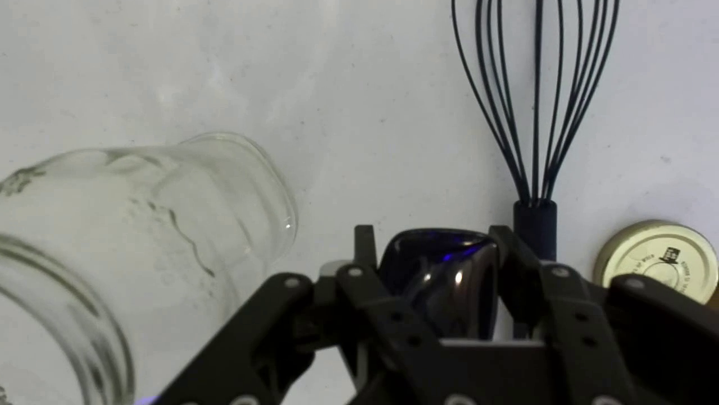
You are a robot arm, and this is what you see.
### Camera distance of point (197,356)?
8.8 centimetres.

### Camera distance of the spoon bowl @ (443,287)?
15.0 centimetres.

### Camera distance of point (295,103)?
23.9 centimetres.

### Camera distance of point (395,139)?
24.1 centimetres.

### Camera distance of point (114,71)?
23.8 centimetres.

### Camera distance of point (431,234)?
16.1 centimetres.

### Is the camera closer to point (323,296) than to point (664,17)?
Yep.

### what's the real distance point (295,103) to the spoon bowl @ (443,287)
14.3 centimetres.

